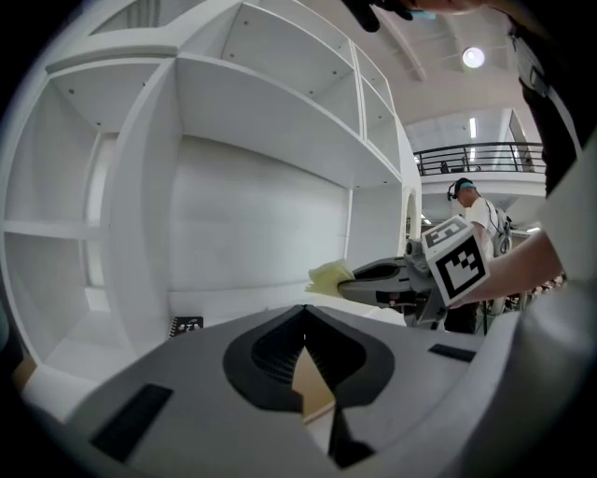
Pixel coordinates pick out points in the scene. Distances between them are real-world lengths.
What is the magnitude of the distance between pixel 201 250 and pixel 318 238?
0.42 metres

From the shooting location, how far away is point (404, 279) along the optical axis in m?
0.15

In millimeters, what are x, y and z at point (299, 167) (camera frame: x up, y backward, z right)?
(261, -485, -2)

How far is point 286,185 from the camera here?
479 millimetres

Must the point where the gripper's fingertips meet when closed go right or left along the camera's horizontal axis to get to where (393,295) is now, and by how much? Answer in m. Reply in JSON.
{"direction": "right", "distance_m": 0.108}

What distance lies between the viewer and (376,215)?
557 mm

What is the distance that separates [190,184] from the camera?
0.31 metres

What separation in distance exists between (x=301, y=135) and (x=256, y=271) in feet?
1.34

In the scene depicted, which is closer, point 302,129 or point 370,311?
point 302,129

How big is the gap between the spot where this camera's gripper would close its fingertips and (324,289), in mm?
118

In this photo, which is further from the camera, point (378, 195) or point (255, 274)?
point (378, 195)

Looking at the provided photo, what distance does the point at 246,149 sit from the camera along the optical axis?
1.256 feet

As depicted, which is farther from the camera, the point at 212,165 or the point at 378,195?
the point at 378,195

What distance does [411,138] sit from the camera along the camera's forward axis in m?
3.06

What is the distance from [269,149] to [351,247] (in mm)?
549

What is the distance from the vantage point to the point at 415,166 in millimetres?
1569

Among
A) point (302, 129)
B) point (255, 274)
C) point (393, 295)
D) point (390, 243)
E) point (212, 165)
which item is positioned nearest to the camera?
point (393, 295)

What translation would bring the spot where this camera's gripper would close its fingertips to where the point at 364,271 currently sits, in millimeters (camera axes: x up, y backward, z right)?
(1, -102, 95)

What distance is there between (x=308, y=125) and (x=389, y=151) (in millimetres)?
433

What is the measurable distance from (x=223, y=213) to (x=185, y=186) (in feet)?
0.43

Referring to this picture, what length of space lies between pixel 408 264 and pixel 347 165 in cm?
37.7

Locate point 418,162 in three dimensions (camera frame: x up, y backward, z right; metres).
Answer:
(2.243, -3.142, 3.486)

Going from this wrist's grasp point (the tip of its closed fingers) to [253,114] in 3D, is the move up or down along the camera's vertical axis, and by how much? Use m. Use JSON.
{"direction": "up", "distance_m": 0.309}

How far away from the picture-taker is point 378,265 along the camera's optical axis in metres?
0.21

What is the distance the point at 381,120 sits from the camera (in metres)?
0.48

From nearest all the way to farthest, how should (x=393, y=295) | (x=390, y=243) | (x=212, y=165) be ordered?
(x=393, y=295) < (x=212, y=165) < (x=390, y=243)

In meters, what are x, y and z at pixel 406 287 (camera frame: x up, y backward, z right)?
(-0.057, -0.138, 0.124)
